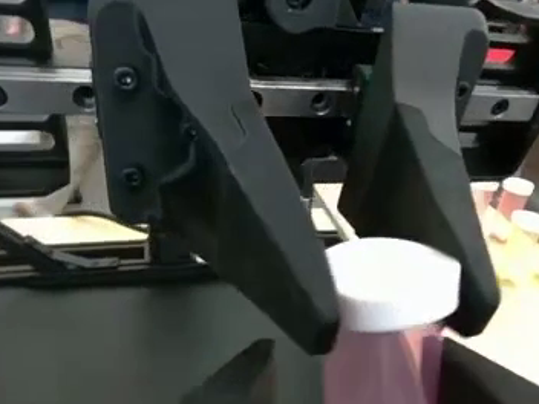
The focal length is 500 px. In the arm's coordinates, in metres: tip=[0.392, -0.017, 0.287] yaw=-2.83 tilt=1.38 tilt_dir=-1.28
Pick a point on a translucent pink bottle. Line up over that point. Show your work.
Translucent pink bottle: at (385, 400)
Where the gripper would land: (350, 356)
Offset right in the image: about 0.005 m
Offset up in the image: about -0.017 m
Image right, in the arm's axes = (cos(yaw), sin(yaw)) = (cos(-2.83), sin(-2.83)) = (-0.952, -0.307)
Image up, in the arm's axes = (-sin(yaw), cos(yaw)) = (0.307, -0.952)
Move = offset right * image right + offset up * image up = 0.005 * (-0.952, -0.307) + (-0.017) * (0.307, -0.952) = (-0.010, 0.015) m
New position = tip + move = (0.392, -0.017) + (-0.010, 0.015) = (0.382, -0.002) m
Length of the move = sqrt((-0.010)^2 + 0.015^2) = 0.018 m
Lined up to begin with (within 0.02 m)? 0.018 < 0.02, so yes
